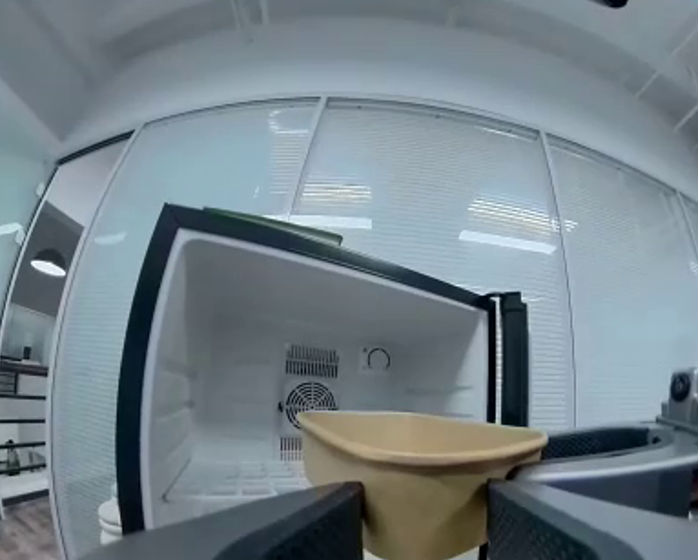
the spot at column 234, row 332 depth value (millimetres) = 433
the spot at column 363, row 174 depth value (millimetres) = 1137
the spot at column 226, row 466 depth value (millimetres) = 349
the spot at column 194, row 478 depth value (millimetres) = 273
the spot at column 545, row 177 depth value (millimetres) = 1080
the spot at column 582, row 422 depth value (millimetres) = 654
